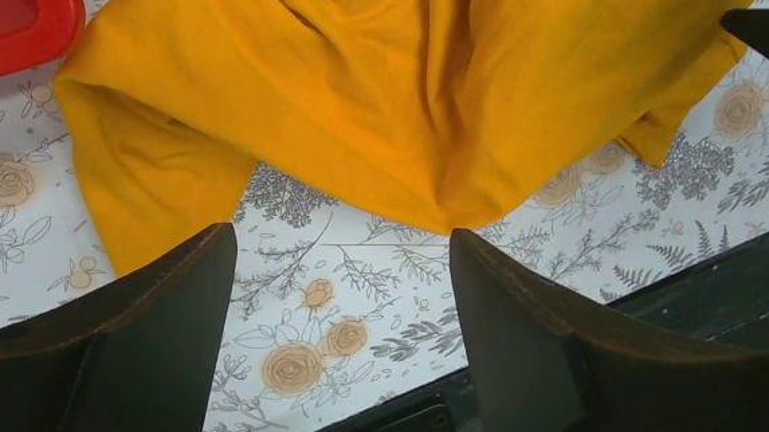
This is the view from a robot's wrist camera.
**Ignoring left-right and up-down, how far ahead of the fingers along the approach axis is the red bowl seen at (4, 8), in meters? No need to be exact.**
0.14 meters.

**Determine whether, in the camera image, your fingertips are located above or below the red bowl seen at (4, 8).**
Below.

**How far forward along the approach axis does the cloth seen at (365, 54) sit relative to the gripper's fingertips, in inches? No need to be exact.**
6 inches.

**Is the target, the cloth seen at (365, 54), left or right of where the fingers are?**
Right.

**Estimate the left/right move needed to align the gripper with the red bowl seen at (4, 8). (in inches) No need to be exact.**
Left by 6 inches.

